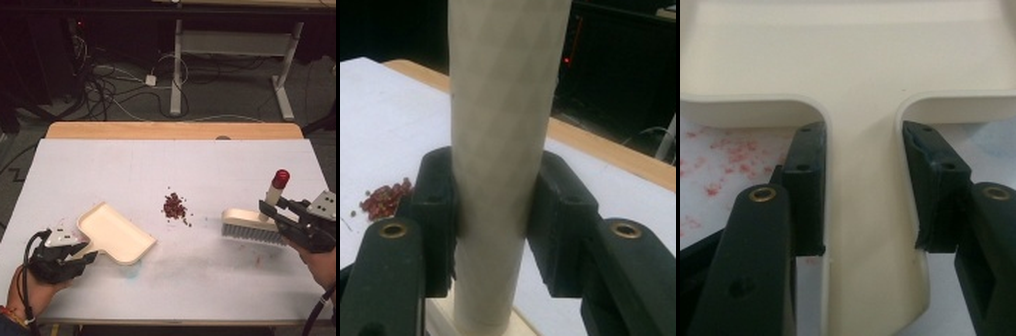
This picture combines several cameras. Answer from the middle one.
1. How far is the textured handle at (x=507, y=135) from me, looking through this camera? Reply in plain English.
2.9 inches or so.
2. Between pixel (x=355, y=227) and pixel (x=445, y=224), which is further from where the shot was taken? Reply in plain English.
It's pixel (x=355, y=227).
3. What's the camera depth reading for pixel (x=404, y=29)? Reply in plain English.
The depth is 58.7 inches.
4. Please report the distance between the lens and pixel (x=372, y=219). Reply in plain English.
Depth: 12.1 inches.
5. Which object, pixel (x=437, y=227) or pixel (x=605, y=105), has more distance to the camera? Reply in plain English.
It would be pixel (x=605, y=105).
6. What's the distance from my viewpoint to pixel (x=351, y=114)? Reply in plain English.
Maybe 18.2 inches.
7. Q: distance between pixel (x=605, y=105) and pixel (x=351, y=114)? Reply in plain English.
Around 65.9 inches, point to point.
